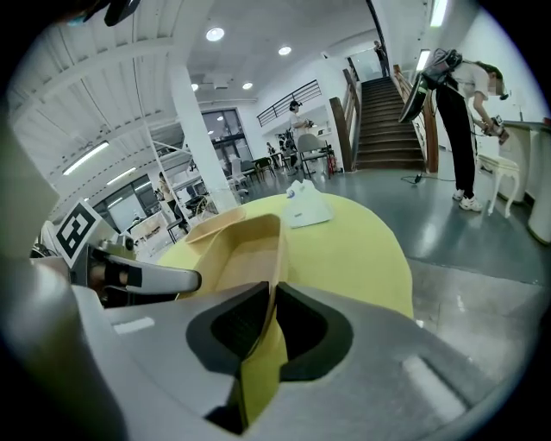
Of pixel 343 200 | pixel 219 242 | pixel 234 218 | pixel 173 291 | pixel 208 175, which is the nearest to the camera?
pixel 173 291

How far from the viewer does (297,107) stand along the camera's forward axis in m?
2.090

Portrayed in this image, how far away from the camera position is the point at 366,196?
1245 millimetres

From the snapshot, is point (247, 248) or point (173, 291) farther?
point (247, 248)

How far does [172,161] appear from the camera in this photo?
1.641 m

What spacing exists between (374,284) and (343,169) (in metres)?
2.449

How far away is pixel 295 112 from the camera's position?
2.147 metres

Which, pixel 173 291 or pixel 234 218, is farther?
pixel 234 218

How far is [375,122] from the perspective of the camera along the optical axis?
2063mm

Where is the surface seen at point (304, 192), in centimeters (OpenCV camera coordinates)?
(5.4, -5.1, 23.7)

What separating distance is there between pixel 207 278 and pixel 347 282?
0.171 m

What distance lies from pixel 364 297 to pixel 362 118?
3911mm

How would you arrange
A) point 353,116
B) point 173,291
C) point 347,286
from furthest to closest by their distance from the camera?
point 353,116, point 347,286, point 173,291

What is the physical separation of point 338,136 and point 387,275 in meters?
2.421

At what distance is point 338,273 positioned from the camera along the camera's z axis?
15.4 centimetres

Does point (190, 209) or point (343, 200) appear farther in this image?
point (190, 209)

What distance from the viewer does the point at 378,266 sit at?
13.9cm

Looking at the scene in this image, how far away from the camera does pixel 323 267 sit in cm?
17.0

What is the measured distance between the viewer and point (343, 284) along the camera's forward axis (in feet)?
0.454

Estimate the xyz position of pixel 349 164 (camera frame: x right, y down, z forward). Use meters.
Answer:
(1.286, -0.964, 1.986)

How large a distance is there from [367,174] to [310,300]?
230.5cm

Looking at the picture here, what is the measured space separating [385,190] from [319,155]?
1157mm

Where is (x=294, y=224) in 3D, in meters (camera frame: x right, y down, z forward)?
(0.038, 0.009, 0.262)
